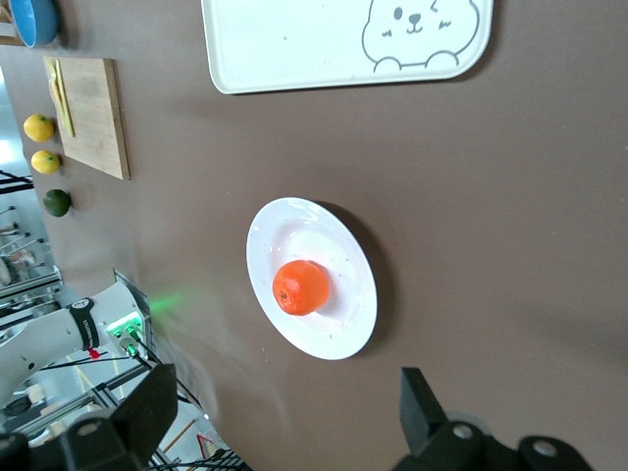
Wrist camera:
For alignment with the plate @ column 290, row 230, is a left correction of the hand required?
Yes

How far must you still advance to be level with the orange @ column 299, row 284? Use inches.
Still 12.2 in.

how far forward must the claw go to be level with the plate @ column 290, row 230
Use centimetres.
36.2 cm more.

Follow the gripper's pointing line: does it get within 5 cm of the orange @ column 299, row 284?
Yes

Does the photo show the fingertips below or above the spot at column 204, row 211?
The fingertips appear below the spot at column 204, row 211 in the photo.

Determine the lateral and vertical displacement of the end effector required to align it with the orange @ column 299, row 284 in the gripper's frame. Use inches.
Move the gripper 0.3 in left and 1.4 in down.

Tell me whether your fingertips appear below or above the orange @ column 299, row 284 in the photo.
The fingertips appear below the orange @ column 299, row 284 in the photo.

